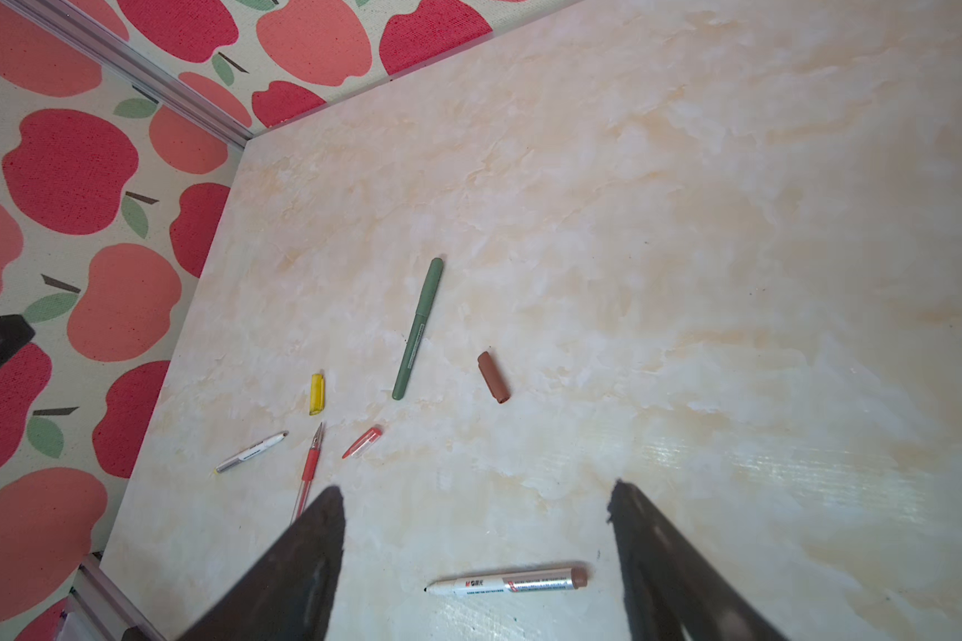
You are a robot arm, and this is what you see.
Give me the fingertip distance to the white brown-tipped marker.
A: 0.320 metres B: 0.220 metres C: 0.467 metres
B
